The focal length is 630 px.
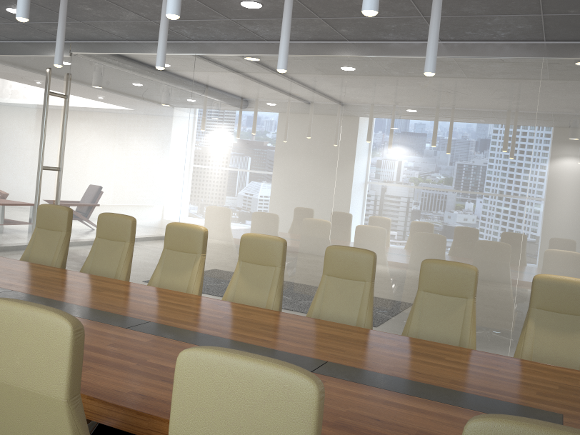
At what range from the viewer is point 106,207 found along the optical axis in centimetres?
837

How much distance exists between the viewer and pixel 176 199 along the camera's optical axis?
26.0ft

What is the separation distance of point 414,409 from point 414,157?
163 inches

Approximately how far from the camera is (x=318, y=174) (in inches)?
283

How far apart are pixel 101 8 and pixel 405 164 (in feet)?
11.9

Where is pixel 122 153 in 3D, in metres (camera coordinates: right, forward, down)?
(-2.20, 8.25, -0.85)

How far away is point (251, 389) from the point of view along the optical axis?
1686mm

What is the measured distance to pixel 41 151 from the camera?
8.55m

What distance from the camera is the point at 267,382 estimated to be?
1.67 m

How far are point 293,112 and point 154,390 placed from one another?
4.92 metres

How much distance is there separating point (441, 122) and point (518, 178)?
0.96 m

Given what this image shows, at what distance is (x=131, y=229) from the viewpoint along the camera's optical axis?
607 cm

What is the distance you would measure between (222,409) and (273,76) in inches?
239

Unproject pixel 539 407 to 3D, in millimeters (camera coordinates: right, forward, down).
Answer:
(1240, 3216, 944)

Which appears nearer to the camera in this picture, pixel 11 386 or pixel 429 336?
pixel 11 386

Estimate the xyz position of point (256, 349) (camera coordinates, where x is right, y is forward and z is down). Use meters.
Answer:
(-0.19, 3.70, 0.77)

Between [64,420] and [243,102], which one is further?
[243,102]

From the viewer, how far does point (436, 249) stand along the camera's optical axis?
6687mm

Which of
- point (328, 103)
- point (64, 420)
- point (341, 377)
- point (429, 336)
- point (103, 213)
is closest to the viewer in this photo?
point (64, 420)

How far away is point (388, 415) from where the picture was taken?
9.38 ft

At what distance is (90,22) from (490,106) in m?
4.58

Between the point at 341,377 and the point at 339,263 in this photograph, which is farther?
the point at 339,263

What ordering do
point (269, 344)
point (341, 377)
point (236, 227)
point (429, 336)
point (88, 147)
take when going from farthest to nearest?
1. point (88, 147)
2. point (236, 227)
3. point (429, 336)
4. point (269, 344)
5. point (341, 377)
